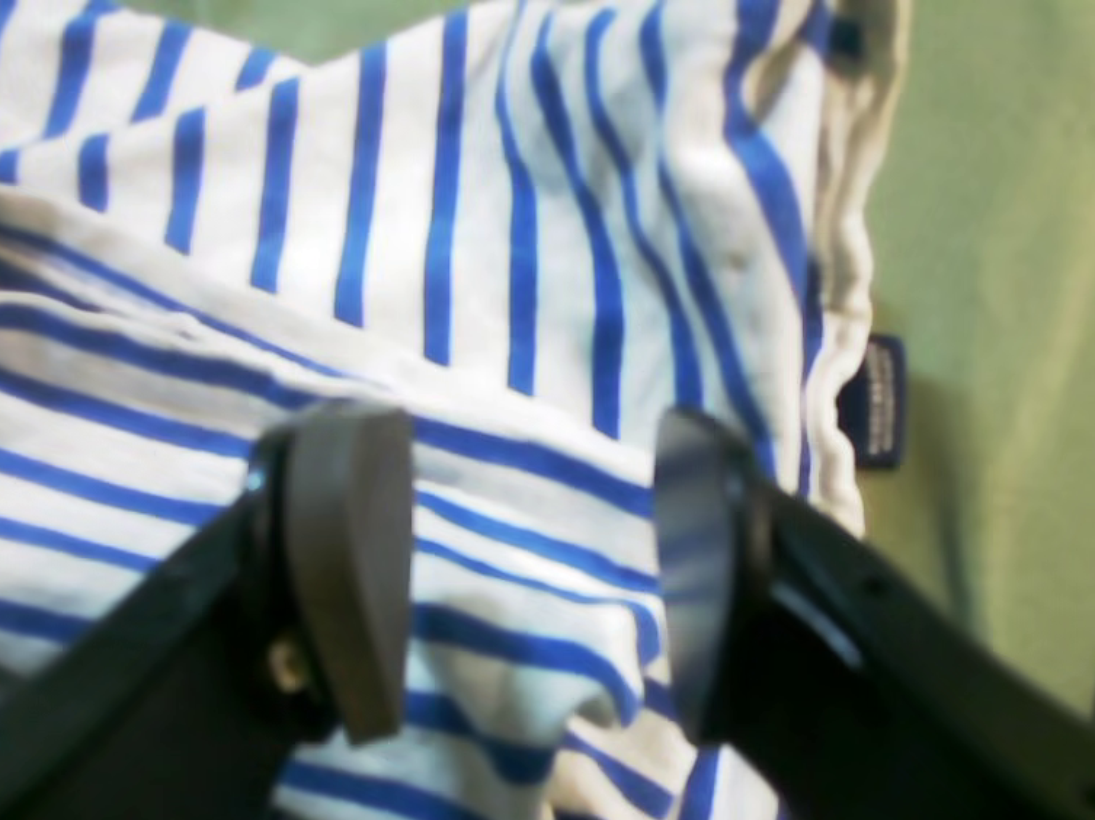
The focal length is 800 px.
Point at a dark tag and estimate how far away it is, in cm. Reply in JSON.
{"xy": [877, 400], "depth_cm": 18.5}
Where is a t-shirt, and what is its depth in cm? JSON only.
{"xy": [35, 365], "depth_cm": 16.9}
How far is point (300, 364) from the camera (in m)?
0.17
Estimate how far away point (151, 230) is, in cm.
17.3
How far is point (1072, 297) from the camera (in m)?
0.19
